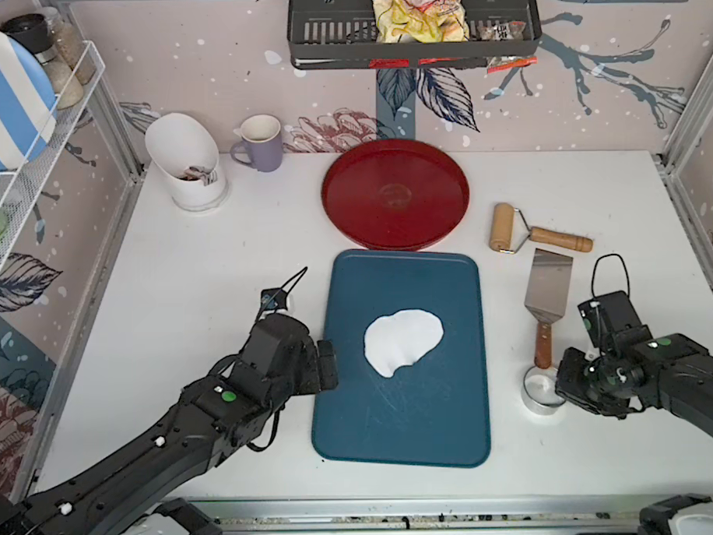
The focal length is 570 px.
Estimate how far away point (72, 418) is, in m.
0.899
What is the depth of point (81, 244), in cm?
114.4
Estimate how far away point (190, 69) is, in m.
1.115
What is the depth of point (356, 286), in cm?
102.8
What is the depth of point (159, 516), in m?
0.643
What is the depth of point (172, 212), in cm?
115.1
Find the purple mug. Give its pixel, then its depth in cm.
(260, 146), 116.4 cm
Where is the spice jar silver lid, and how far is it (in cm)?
(68, 45), 86.9 cm
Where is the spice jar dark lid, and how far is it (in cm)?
(36, 33), 80.2 cm
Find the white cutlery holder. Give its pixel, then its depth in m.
(184, 146), 1.099 m
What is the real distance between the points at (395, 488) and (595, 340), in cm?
36.1
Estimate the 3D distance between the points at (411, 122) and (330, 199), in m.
0.247
